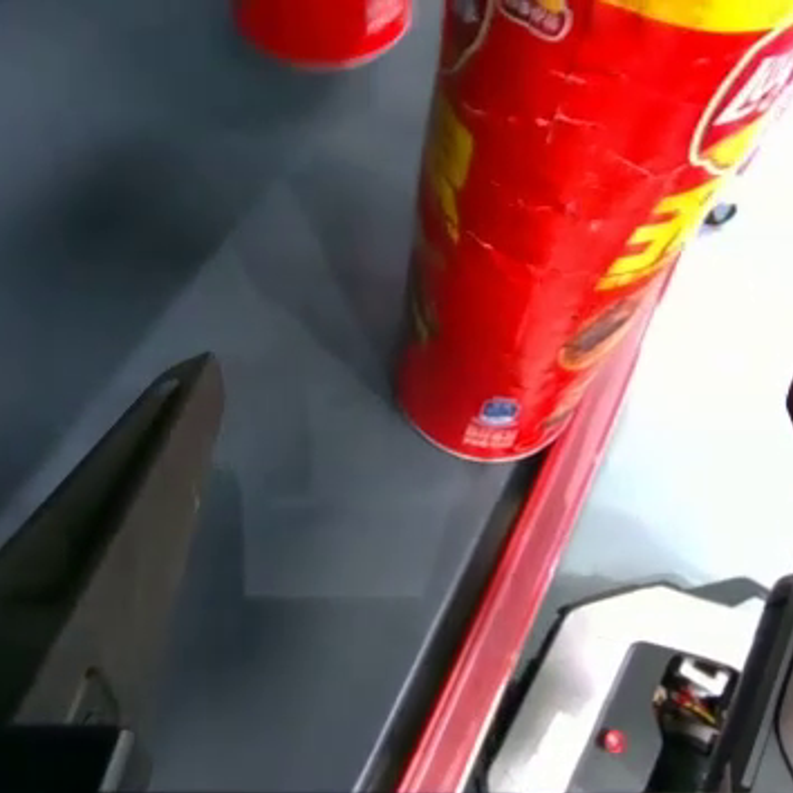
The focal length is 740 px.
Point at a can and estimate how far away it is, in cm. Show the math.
Pixel: (325, 34)
Endpoints: (243, 34), (402, 34)
Size in pixels = 402 − 243 = 159 px
Real size ≈ 7.0 cm
Depth = focal length × real size / size in pixels = 740 × 7.0 / 159 = 32.6 cm
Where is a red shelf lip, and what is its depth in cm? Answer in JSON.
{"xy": [435, 776], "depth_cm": 21.6}
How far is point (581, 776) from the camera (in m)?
0.90
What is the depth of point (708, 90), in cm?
11.8
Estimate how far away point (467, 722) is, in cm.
22.5
